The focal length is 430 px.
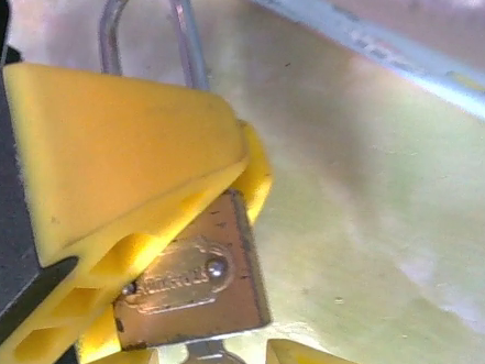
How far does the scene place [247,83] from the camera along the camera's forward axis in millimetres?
130

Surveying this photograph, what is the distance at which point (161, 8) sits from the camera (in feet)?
0.515

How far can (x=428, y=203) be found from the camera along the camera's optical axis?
0.098m

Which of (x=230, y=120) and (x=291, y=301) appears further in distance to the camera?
(x=291, y=301)

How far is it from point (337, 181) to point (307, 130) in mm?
16

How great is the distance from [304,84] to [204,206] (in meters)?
0.058

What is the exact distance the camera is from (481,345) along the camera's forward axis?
3.53 inches

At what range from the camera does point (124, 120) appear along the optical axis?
0.069 m

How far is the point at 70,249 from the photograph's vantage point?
2.28 inches

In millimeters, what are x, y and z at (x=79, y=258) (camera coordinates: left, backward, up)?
(24, -61, -11)

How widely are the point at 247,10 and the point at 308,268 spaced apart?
3.11 inches

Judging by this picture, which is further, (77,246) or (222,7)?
(222,7)

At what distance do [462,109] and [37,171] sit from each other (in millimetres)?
86

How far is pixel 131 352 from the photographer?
0.264 feet

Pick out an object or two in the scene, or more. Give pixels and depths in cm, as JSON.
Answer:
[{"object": "brass padlock", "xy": [195, 271], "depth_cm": 7.6}]

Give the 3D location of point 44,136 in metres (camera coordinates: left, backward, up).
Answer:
(0.030, -0.063, 0.007)

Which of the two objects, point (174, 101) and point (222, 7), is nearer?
point (174, 101)

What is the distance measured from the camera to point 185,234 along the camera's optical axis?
3.03 inches
